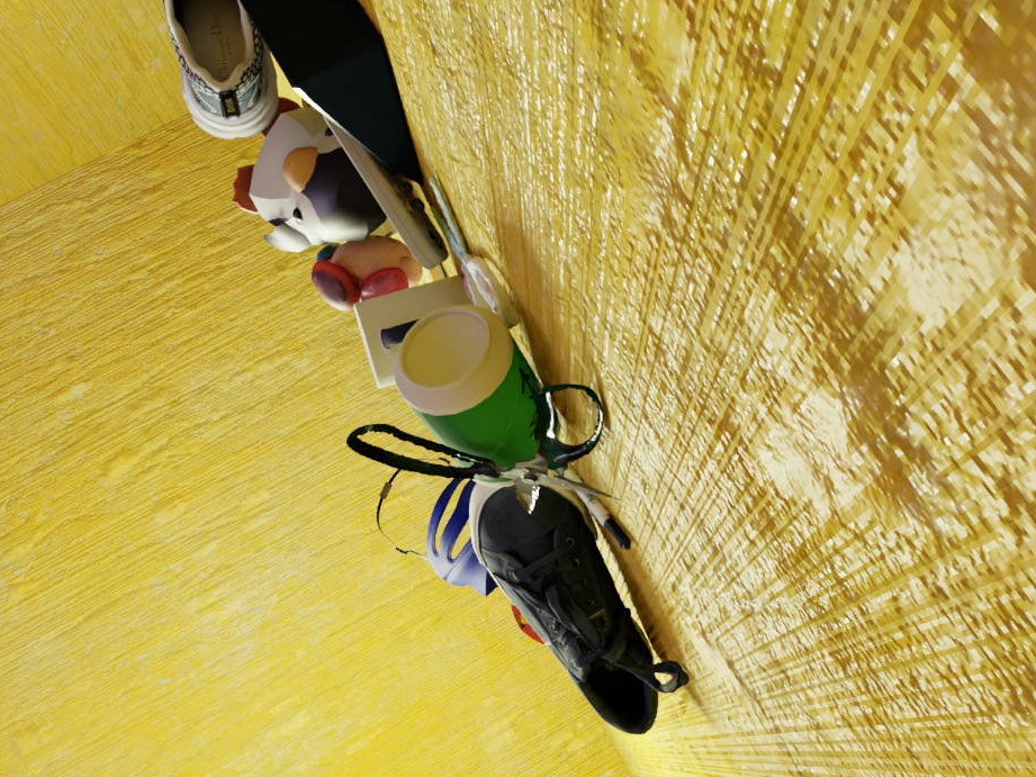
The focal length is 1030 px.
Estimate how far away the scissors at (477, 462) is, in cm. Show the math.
Opposite edges: (346, 440), (598, 440)
Actual span across the line of sight ≈ 17.2 cm
Span in the image = 598 - 346 = 252 px
Distance = focal length × actual span / span in the image = 1030 × 17.2 / 252 = 70.3 cm
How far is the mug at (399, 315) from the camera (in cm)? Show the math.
Opposite edges: (360, 332), (472, 301)
Actual span across the line of sight ≈ 10.2 cm
Span in the image = √((472 - 360)² + (332 - 301)²) = 116 px
Distance = focal length × actual span / span in the image = 1030 × 10.2 / 116 = 90.6 cm
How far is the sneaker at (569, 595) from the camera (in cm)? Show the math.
Opposite edges: (490, 493), (655, 715)
Actual span across the line of sight ≈ 23.9 cm
Span in the image = √((655 - 490)² + (715 - 493)²) = 277 px
Distance = focal length × actual span / span in the image = 1030 × 23.9 / 277 = 88.9 cm
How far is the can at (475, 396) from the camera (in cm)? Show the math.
Opposite edges: (468, 303), (468, 454)
Actual span across the line of sight ≈ 11.1 cm
Span in the image = 454 - 303 = 151 px
Distance = focal length × actual span / span in the image = 1030 × 11.1 / 151 = 75.7 cm
